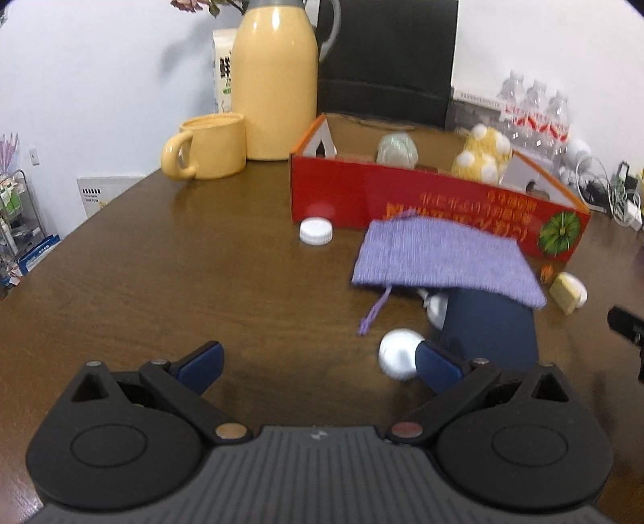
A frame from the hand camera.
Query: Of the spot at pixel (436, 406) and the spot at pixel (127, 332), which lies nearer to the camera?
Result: spot at pixel (436, 406)
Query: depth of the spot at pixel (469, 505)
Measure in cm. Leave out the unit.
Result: 3.4
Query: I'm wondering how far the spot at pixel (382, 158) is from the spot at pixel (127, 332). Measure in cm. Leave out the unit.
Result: 35.5
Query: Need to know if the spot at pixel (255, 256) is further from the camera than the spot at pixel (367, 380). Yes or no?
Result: yes
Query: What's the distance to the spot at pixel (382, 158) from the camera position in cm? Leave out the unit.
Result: 37.8
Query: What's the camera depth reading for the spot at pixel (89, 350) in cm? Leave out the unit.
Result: 15.7
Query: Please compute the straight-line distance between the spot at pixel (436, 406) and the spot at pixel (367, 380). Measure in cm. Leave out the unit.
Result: 9.6
